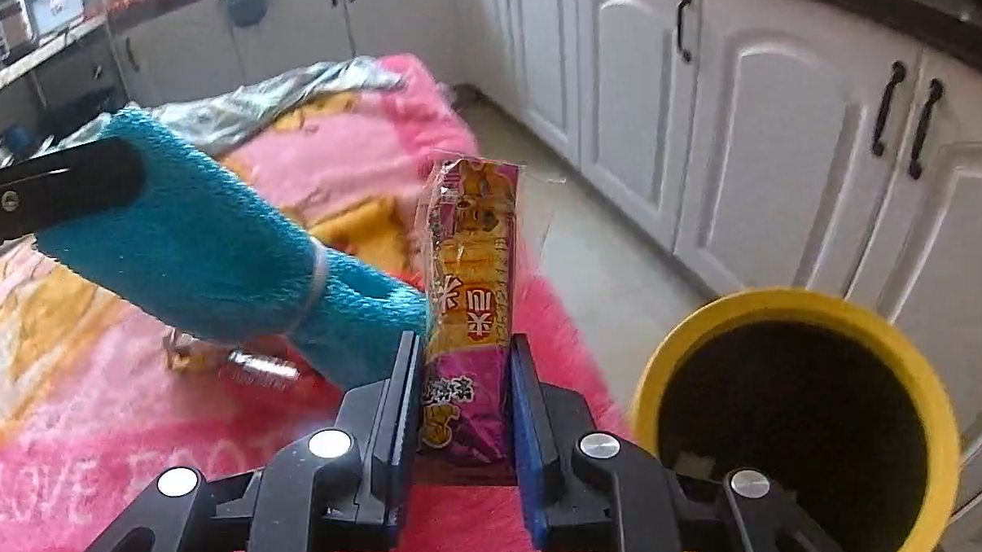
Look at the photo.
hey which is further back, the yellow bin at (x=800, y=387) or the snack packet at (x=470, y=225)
yellow bin
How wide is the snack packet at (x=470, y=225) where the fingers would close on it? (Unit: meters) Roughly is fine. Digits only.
0.02
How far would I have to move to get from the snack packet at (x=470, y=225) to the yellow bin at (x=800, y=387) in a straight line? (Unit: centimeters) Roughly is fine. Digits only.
41
